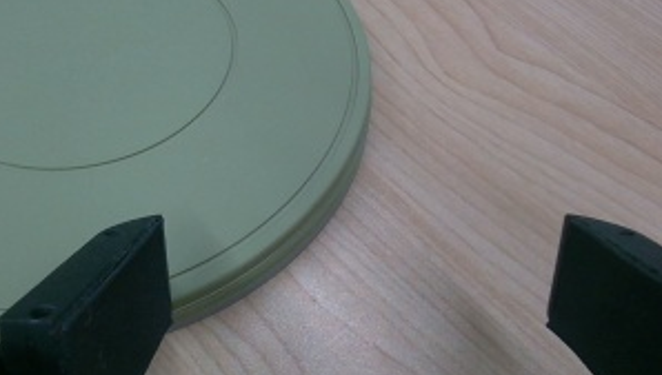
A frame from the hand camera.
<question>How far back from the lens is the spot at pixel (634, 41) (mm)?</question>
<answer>183mm</answer>
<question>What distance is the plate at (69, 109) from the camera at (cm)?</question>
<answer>12.6cm</answer>
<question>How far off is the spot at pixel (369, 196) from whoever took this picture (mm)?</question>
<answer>137mm</answer>
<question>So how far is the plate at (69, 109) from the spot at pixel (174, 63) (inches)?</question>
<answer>1.2in</answer>
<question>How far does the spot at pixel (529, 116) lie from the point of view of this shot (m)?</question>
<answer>0.158m</answer>
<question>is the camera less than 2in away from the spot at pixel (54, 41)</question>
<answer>No</answer>
